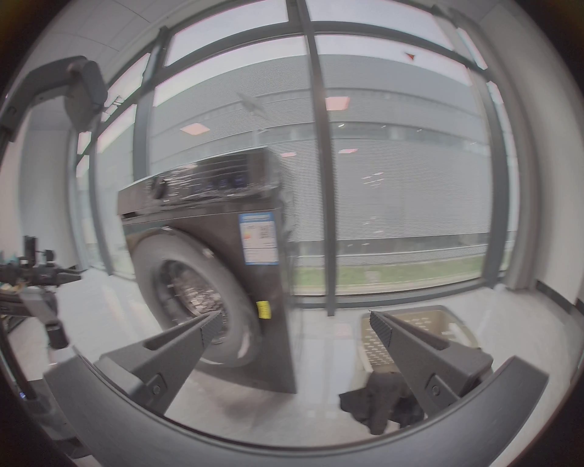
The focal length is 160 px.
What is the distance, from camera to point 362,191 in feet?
2.825

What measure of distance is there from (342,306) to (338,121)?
3.780 ft

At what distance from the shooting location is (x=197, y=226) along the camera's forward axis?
0.317 meters

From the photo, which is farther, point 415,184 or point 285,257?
point 415,184

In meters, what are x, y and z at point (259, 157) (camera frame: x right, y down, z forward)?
(-0.060, -0.140, 0.270)

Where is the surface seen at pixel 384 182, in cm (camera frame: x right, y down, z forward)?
(54.4, -30.4, 83.0)

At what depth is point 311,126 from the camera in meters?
0.818

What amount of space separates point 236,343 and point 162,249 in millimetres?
314

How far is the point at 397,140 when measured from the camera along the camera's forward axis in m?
0.755

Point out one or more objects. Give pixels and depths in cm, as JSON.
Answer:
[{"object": "grey building", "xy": [414, 183], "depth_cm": 80.0}]

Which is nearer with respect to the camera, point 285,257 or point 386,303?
point 285,257

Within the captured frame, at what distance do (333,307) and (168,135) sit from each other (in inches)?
69.25

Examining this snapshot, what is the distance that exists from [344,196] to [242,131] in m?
0.754

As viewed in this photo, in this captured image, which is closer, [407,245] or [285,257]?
[285,257]

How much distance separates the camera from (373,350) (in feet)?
1.591

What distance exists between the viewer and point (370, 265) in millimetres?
957

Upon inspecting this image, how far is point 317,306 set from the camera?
3.252ft

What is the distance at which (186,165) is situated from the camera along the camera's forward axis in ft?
0.964
